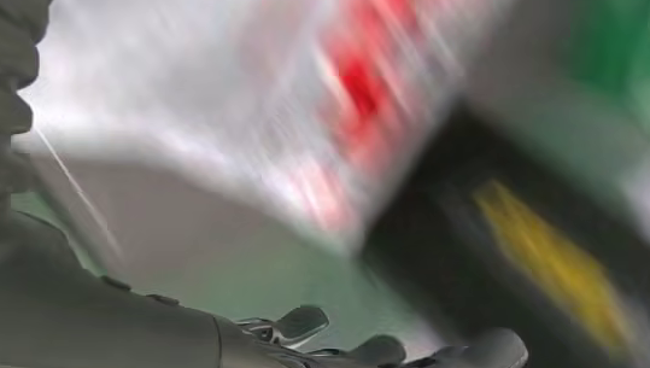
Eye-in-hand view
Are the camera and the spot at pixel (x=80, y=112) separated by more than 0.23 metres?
yes

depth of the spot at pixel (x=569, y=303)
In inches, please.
11.0 inches

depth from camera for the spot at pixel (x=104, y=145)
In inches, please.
12.8 inches

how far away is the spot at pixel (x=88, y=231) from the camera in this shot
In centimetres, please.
35.5 centimetres

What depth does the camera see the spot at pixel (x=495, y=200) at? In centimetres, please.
34.3 centimetres

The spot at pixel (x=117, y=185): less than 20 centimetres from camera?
no

